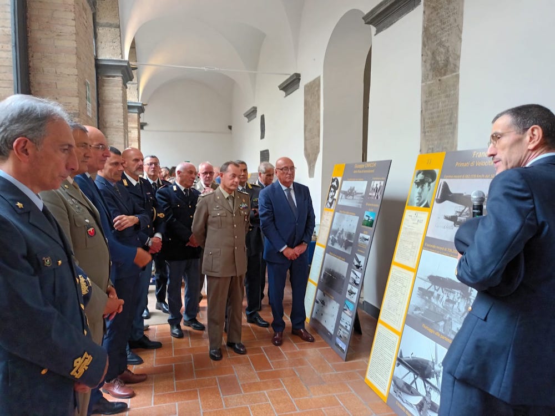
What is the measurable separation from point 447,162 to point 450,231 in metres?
0.47

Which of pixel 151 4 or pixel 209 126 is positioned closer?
pixel 151 4

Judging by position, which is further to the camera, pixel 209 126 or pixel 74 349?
pixel 209 126

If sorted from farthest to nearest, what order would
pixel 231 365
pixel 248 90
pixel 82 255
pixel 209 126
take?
pixel 209 126, pixel 248 90, pixel 231 365, pixel 82 255

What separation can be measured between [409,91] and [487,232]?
291cm

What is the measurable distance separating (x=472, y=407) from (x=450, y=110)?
255 centimetres

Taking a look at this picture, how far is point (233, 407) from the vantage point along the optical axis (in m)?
2.51

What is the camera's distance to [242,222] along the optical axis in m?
3.29

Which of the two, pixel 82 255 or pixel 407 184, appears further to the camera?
pixel 407 184

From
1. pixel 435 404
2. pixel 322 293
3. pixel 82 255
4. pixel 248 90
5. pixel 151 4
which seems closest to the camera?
pixel 82 255

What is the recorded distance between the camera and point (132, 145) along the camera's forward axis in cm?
991

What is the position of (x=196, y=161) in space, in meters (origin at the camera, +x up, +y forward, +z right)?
(2.12, 16.38, -3.65)

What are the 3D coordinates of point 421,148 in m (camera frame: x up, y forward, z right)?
(0.58, 3.56, 1.41)

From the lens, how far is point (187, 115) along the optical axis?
16.1 meters

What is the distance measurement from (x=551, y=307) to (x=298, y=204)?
2.51 metres

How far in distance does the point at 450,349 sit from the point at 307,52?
608 cm

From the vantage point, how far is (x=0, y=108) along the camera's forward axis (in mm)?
1064

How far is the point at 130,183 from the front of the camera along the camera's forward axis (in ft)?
10.6

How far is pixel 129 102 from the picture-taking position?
9.72 metres

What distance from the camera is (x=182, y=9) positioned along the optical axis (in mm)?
8148

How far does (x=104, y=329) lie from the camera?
211 centimetres

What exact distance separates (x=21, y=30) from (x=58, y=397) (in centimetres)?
415

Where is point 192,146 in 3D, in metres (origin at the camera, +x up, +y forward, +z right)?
(2.76, 16.33, -3.82)
